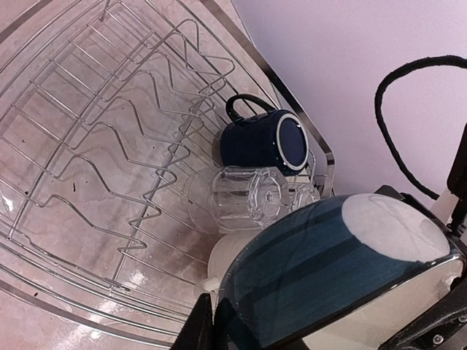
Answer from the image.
how far ahead along the gripper direction is the navy mug
=> It's 214 mm.
Checking alignment with the bowl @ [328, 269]: does the arm go left or right?
=> For the bowl, it's right.
the depth at the bowl?
=> Maybe 65 mm.
For this frame, decide whether the end effector is aligned with the navy mug to within 20 mm.
=> No
